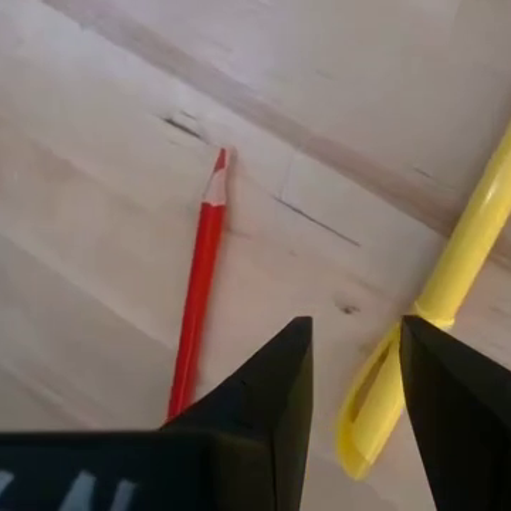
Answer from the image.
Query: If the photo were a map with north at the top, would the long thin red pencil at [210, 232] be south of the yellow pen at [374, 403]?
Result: no
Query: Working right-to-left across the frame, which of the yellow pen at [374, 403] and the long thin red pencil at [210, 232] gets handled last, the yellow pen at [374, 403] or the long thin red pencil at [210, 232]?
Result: the long thin red pencil
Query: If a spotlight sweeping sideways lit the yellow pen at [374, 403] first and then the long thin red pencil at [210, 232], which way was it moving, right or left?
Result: left
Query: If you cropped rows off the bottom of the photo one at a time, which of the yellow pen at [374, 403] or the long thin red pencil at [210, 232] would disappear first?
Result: the yellow pen
